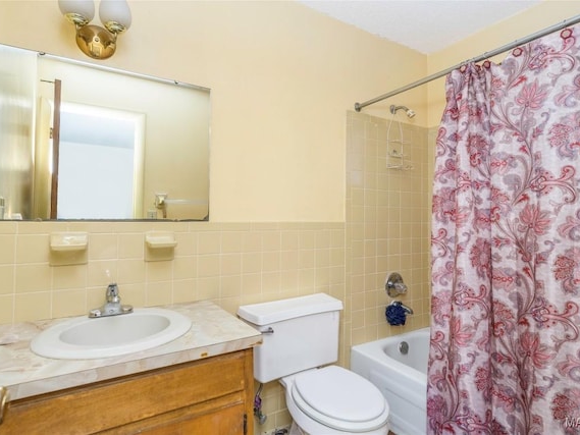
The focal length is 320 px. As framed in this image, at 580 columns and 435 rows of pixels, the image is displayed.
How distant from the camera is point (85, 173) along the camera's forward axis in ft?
4.31

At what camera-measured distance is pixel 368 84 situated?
6.76 ft

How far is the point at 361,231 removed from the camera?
1.99 meters

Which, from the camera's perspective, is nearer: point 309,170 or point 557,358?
point 557,358

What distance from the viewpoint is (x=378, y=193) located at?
2.07m

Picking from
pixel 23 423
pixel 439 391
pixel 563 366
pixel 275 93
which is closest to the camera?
pixel 23 423

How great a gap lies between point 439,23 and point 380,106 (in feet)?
1.95

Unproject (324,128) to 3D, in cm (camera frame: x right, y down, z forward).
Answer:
(20, -51, 187)

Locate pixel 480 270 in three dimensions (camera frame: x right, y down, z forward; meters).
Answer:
(0.83, 0.23, 1.38)

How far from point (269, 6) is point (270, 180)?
920mm

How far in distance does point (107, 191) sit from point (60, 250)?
28 cm

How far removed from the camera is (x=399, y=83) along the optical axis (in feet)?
7.26

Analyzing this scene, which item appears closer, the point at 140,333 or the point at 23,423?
the point at 23,423

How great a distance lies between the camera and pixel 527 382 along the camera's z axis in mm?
1243

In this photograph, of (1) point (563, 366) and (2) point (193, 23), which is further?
(2) point (193, 23)

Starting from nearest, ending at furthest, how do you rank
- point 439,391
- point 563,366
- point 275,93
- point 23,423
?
point 23,423, point 563,366, point 439,391, point 275,93

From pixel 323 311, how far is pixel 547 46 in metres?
1.46

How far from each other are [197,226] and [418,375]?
1.31 metres

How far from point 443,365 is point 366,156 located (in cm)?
122

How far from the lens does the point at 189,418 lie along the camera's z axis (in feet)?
3.31

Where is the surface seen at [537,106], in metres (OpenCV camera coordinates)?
(0.97, -0.43, 1.22)

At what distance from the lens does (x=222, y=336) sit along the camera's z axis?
1089mm

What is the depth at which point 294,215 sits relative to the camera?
1.76 metres
